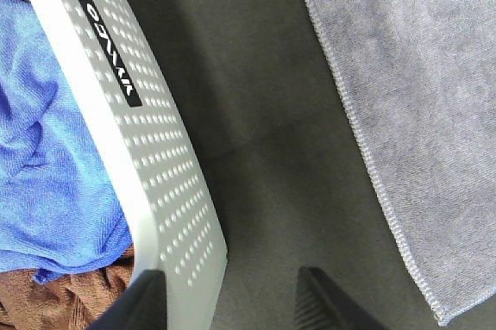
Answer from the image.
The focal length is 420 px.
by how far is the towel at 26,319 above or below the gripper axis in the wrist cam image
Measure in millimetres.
102 millimeters down
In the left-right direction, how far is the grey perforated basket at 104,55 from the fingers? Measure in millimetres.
52 millimeters left
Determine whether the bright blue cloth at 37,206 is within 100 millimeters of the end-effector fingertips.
No
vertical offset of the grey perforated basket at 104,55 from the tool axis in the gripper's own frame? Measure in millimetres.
60 millimeters up
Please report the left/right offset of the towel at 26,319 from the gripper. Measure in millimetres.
127 millimeters left
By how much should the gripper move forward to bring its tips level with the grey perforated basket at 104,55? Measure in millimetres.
92 millimeters
